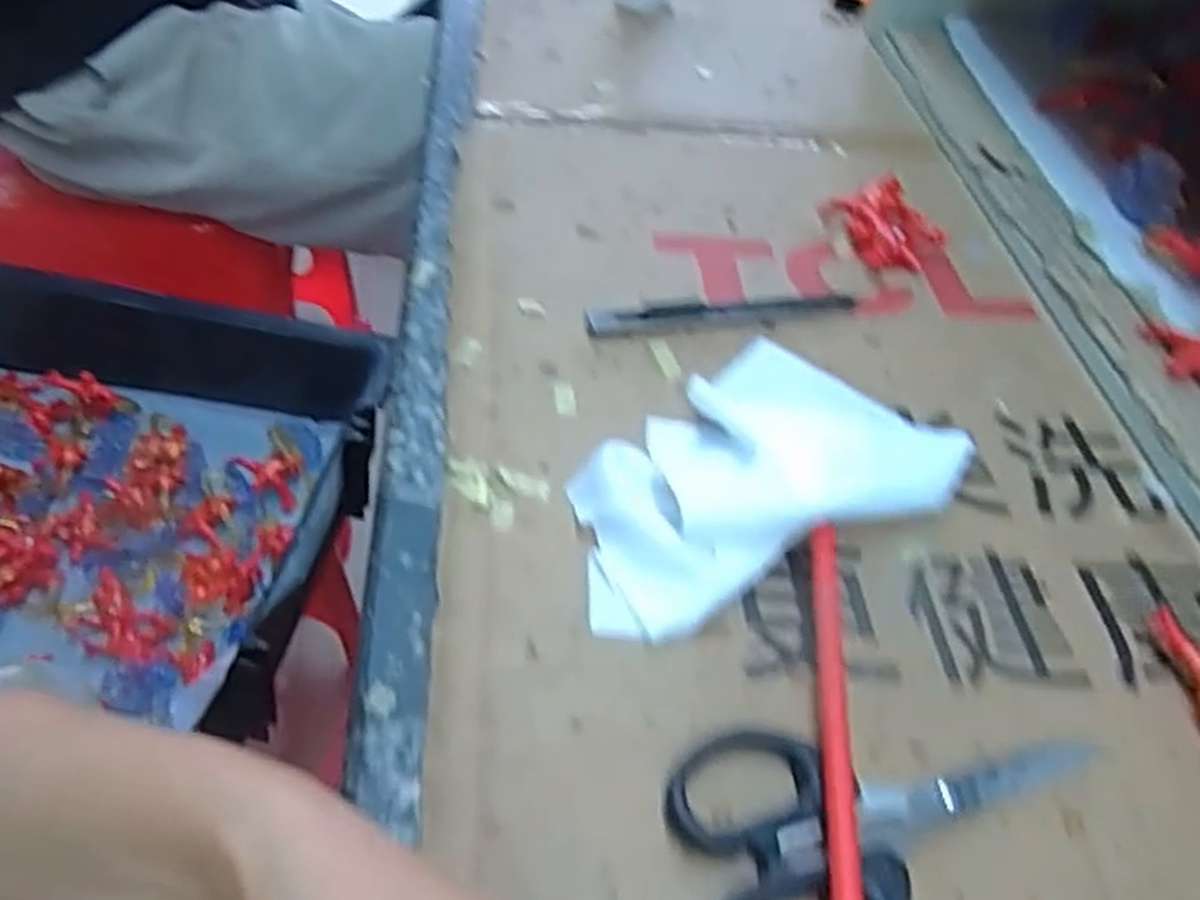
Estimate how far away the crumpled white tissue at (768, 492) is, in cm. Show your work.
Edge pixels: (587, 618), (965, 432)
Actual span ≈ 14.8 cm
Span in pixels = √((965 - 587)² + (618 - 432)²) = 421 px
Focal length ≈ 940 px
Distance = focal length · actual span / span in pixels = 940 · 14.8 / 421 = 33.0 cm
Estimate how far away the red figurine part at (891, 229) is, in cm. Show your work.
Edge pixels: (853, 191), (919, 272)
Actual span ≈ 5.1 cm
Span in pixels = √((919 - 853)² + (272 - 191)²) = 104 px
Distance = focal length · actual span / span in pixels = 940 · 5.1 / 104 = 46.1 cm
